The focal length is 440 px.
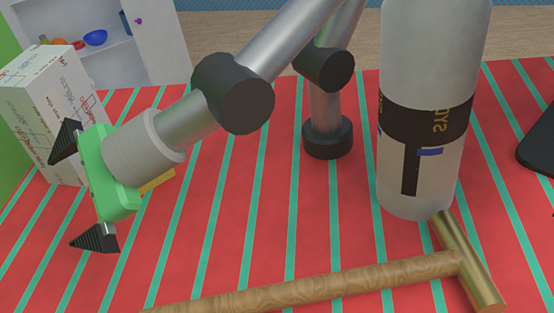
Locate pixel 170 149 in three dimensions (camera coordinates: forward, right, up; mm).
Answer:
(380, -92, 6)

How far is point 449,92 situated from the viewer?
1.232 ft

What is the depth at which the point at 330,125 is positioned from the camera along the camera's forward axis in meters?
0.56

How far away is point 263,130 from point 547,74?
1.425 ft

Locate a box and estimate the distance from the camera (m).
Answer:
[45, 104], 0.526 m

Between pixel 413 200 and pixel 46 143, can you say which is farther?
pixel 46 143

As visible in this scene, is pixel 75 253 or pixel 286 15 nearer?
pixel 286 15

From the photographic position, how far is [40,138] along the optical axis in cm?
55.5

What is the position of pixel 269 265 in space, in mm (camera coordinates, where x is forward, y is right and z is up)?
(474, -8, -118)

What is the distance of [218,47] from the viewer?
2.62m

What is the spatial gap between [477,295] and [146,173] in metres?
0.32

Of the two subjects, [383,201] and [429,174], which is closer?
[429,174]

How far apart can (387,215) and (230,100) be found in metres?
0.26

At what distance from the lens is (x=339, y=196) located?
0.53 m

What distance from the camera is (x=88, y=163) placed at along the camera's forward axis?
0.40m

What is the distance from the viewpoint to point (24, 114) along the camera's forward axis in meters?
0.53

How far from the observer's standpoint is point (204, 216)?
0.54m

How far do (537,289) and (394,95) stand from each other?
23.0cm
